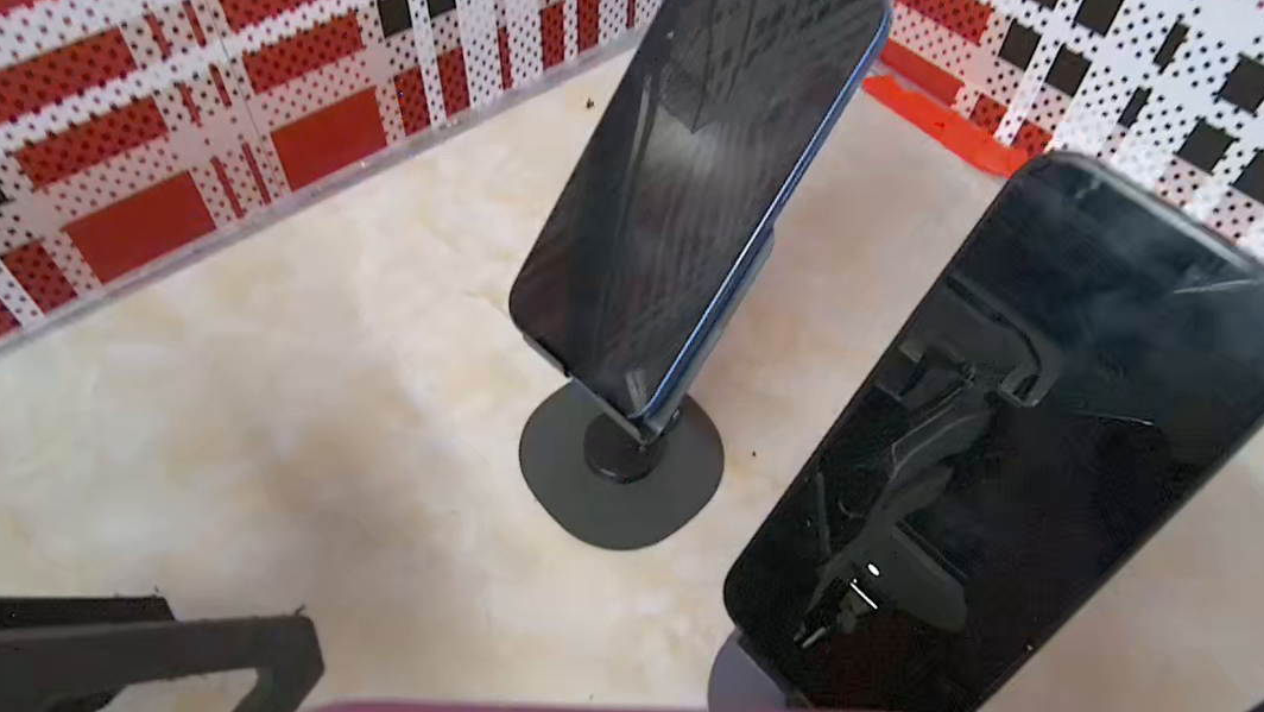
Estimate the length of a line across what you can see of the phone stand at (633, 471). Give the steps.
Actual size ≈ 8.6 cm
Endpoints: (519, 454), (718, 484)
Apparent size = √((718 − 519)² + (484 − 454)²) = 201 px
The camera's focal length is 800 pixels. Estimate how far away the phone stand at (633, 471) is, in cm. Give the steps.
Distance from the camera = focal length × actual size ÷ apparent size = 800 × 8.6 ÷ 201 = 34.2 cm
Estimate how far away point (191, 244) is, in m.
0.47
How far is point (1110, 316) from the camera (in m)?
0.18
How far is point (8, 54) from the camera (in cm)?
35.3
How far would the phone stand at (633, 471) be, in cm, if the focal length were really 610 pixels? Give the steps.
Distance from the camera = focal length × actual size ÷ apparent size = 610 × 8.6 ÷ 201 = 26.1 cm
